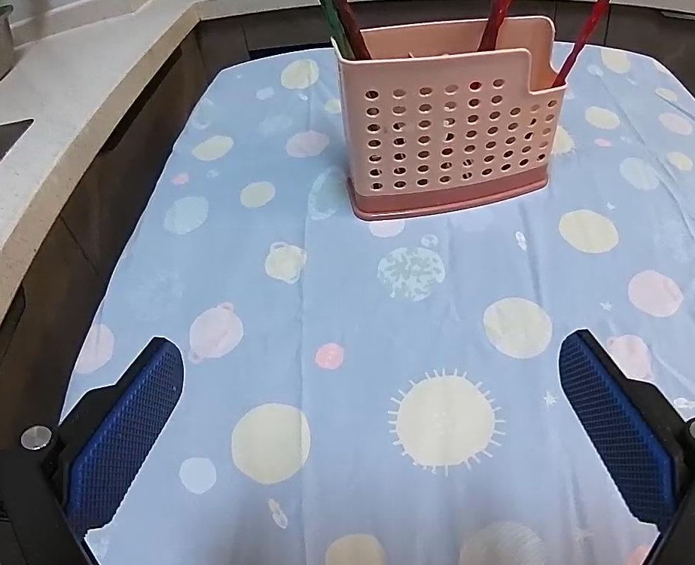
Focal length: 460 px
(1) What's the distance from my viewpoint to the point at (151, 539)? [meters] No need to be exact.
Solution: From the lens, the point at (151, 539) is about 0.24 m away.
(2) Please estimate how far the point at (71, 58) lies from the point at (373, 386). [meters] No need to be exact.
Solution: In the real scene, the point at (71, 58) and the point at (373, 386) are separated by 0.70 m, point to point.
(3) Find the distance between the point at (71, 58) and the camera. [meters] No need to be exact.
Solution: The point at (71, 58) sits 0.60 m from the camera.
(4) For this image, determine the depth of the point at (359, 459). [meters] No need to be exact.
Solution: The range from the camera to the point at (359, 459) is 0.27 m.
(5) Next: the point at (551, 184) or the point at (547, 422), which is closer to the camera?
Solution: For the point at (551, 184) versus the point at (547, 422), closer to the camera is the point at (547, 422).
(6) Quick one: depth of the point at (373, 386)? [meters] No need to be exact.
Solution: In this image, the depth of the point at (373, 386) is roughly 0.30 m.
